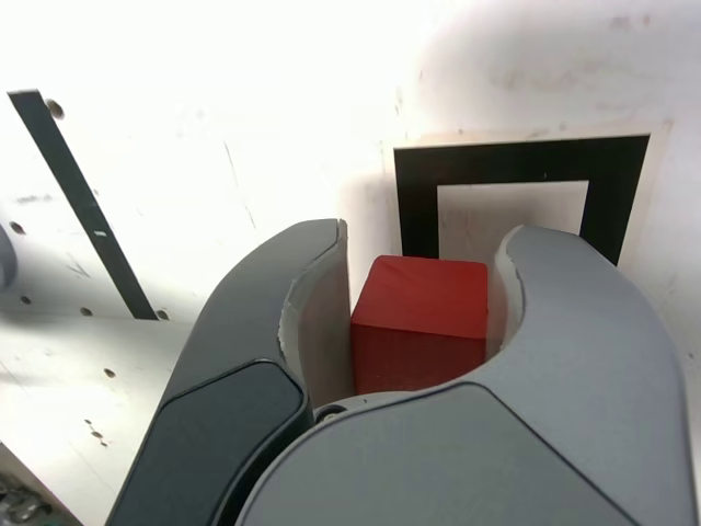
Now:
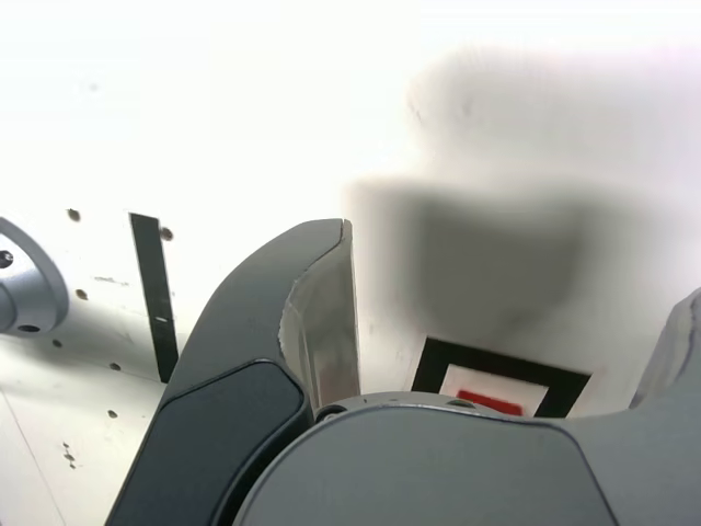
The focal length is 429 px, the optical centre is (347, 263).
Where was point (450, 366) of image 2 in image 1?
[440, 189]
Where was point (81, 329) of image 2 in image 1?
[36, 273]
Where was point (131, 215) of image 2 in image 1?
[11, 96]
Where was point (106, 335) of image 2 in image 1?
[61, 274]
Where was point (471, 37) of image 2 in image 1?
out of view
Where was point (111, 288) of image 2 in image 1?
[38, 209]
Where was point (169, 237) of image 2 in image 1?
[60, 114]
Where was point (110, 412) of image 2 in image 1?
[106, 371]
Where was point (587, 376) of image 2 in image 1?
[644, 137]
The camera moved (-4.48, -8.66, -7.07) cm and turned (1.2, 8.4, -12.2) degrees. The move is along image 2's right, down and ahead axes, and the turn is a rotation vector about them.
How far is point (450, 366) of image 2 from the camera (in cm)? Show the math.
Same point in image 1: (440, 189)
Lens distortion: small
With the camera's turn undone = (440, 189) rotated by (-1.2, -8.4, 12.2) degrees = (388, 214)
Disparity in y = 214 - 366 = -152 px
Pixels from centre = 214 - 263 = -49 px
Depth = (focal length * move down - pixels from centre * move ahead) / disparity = (429 * (-8.66) - (-49) * (-7.07)) / (-152) = (-3715.14 - 346.43) / (-152) = -4061.57 / (-152) = 26.7 cm
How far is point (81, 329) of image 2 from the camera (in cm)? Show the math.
Same point in image 1: (36, 273)
Lens distortion: small
With the camera's turn undone = (36, 273) rotated by (-1.2, -8.4, 12.2) degrees = (-67, 202)
Disparity in x = -67 - 81 = -148 px
Pixels from centre = -67 - 347 = -414 px
Depth = (focal length * move right - pixels from centre * move ahead) / disparity = (429 * (-4.48) - (-414) * (-7.07)) / (-148) = (-1921.92 - 2926.98) / (-148) = -4848.9 / (-148) = 32.8 cm
